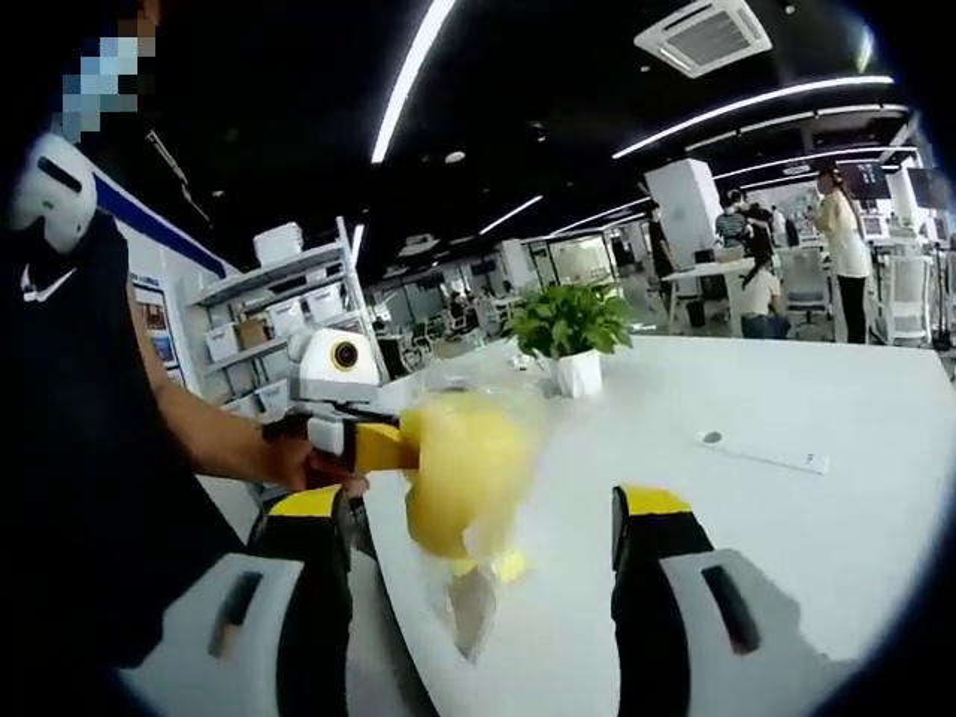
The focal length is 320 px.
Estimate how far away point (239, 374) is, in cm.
220.1
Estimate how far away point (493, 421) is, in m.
0.13
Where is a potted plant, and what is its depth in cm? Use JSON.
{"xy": [562, 324], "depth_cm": 75.2}
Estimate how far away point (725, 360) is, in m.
0.72
